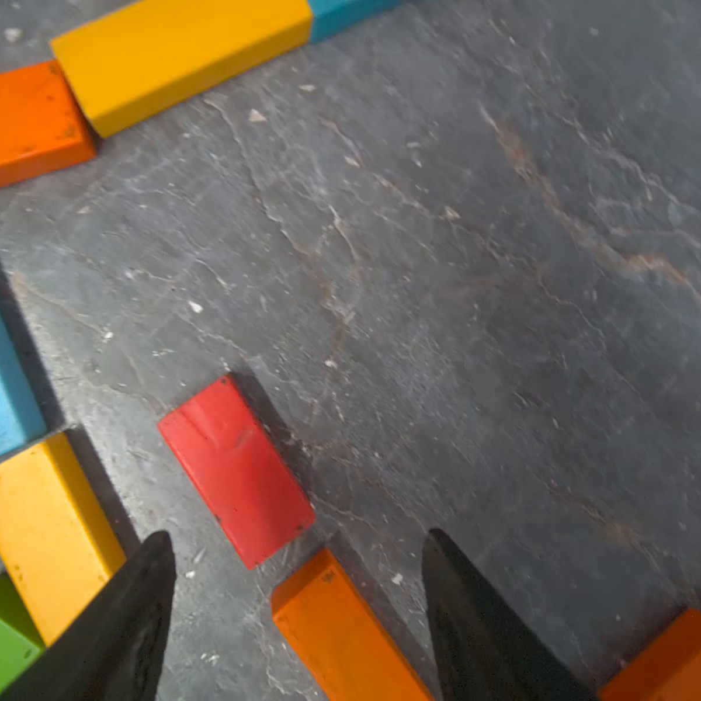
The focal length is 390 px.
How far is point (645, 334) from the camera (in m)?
0.178
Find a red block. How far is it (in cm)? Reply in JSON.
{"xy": [236, 469], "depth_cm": 14.3}
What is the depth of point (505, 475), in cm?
16.9
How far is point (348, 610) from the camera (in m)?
0.148
